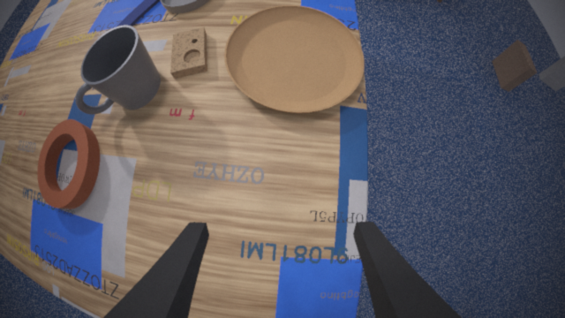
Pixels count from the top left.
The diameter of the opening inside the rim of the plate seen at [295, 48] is 162 mm.
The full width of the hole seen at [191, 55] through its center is 22 mm.
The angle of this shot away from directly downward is 14 deg.
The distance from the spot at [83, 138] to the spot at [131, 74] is 108 mm.
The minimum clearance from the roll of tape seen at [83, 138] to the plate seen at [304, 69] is 188 mm.
